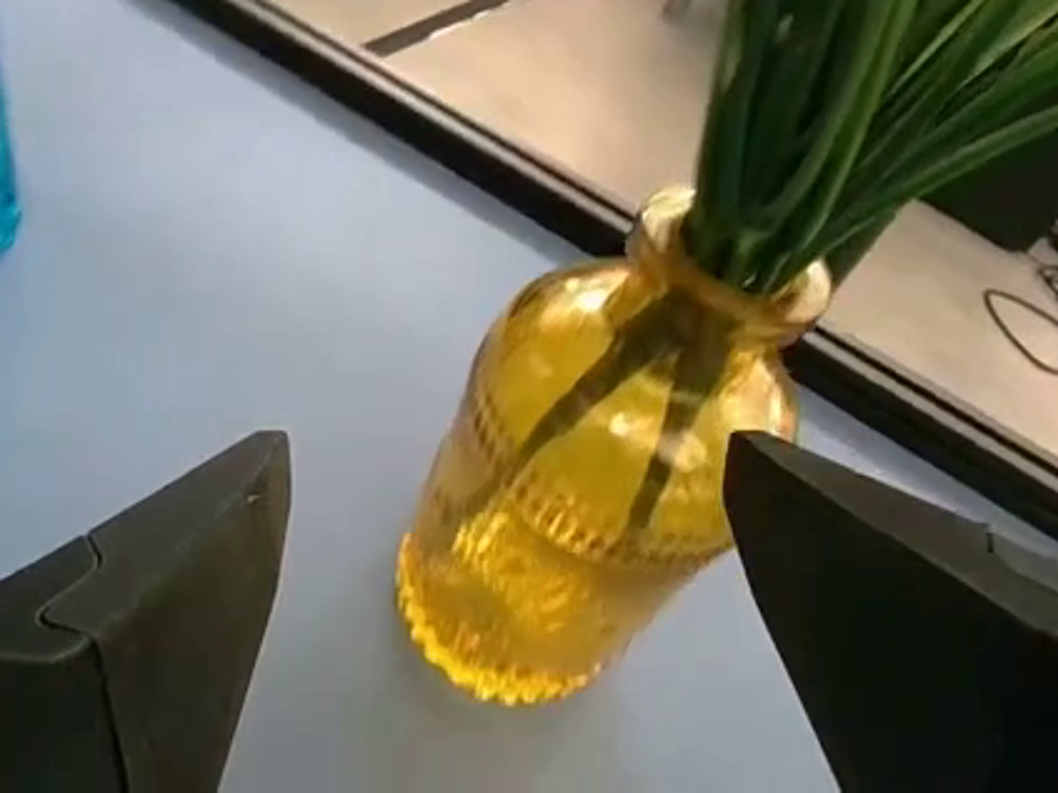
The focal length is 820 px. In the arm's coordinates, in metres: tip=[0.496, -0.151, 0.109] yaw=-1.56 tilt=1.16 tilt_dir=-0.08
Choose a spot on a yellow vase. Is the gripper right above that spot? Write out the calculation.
Yellow vase: at (569, 526)
Going straight down, the gripper lands at: (393, 753)
Offset right in the image ≈ 0.019 m
Offset up in the image ≈ 0.015 m
Image right, in the arm's axes = (cos(yaw), sin(yaw)) = (cos(-1.56), sin(-1.56)) = (0.011, -1.000)
Image up, in the arm's axes = (-sin(yaw), cos(yaw)) = (1.000, 0.011)
Move = offset right · image right + offset up · image up = 0.019 · (0.011, -1.000) + 0.015 · (1.000, 0.011) = (0.015, -0.019) m
Goal = tip + move = (0.496, -0.151) + (0.015, -0.019) = (0.511, -0.170) m
Distance to move = √(0.015² + (-0.019)²) = 0.024 m
Lined up (within 0.02 m)? 0.024 ≥ 0.02, so no
